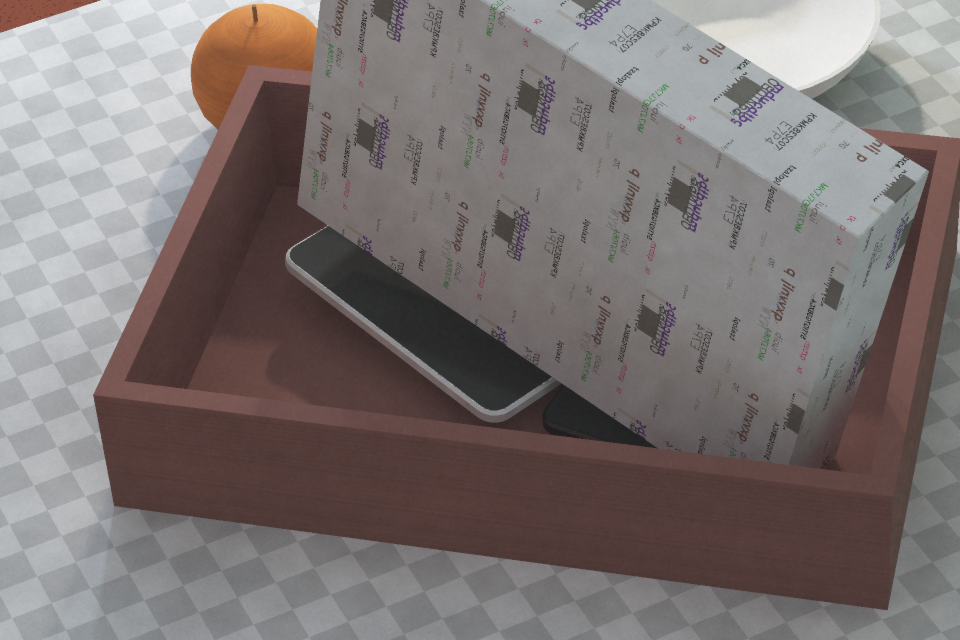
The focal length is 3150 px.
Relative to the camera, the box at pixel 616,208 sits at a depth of 1.45 metres.
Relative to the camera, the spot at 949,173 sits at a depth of 1.58 metres.
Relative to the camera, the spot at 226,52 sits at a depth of 1.70 metres.
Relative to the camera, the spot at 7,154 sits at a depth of 1.75 metres.
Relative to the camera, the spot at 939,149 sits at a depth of 1.60 metres.
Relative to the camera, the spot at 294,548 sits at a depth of 1.52 metres.
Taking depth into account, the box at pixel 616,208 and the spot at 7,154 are 0.45 metres apart.
